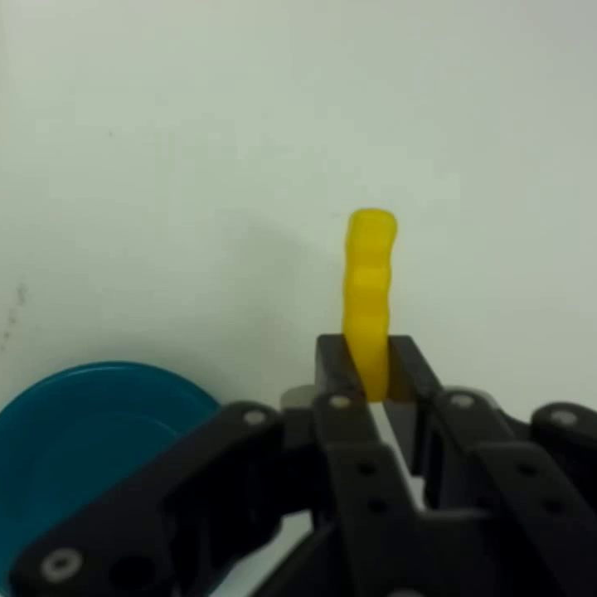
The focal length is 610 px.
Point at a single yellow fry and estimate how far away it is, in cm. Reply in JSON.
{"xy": [368, 282], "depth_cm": 16.2}
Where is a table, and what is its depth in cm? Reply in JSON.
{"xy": [546, 125], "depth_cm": 21.6}
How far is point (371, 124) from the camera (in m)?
0.21
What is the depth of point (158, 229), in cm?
21.1
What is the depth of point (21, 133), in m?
0.20
